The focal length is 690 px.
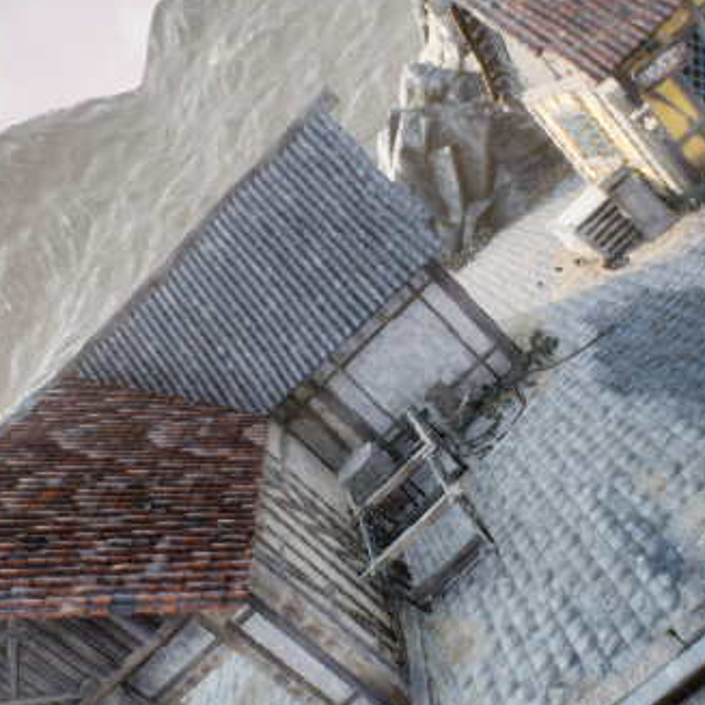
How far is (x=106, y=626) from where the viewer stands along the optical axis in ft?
24.8

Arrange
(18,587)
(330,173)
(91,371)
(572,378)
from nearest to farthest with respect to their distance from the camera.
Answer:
(18,587) < (572,378) < (330,173) < (91,371)

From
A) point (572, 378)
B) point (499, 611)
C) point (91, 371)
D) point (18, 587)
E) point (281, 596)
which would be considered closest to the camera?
point (18, 587)

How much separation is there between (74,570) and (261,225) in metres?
7.44

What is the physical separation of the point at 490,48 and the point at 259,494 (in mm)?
10933

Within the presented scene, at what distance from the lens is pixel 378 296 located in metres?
11.7

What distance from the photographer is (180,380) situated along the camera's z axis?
42.6 feet

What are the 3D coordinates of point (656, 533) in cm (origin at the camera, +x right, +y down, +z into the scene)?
(339, 203, 762)

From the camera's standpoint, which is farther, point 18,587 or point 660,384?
point 660,384

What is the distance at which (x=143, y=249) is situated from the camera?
74.9 m

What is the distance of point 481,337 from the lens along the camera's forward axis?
12.9m

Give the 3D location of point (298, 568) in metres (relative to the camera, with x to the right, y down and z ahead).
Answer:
(-0.68, 2.75, 8.70)

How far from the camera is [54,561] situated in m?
7.46

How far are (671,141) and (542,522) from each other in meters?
7.61

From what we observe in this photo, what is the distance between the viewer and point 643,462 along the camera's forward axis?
340 inches

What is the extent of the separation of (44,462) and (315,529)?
13.3 feet

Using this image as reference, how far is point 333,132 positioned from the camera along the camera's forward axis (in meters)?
12.9

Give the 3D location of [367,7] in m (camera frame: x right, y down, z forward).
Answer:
(1.70, -38.16, 77.57)

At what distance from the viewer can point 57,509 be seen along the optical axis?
8.66 meters

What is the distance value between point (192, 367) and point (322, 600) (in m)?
5.79

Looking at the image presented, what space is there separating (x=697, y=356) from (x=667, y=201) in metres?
5.13

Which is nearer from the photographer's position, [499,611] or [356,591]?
[499,611]

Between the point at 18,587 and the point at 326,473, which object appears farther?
the point at 326,473
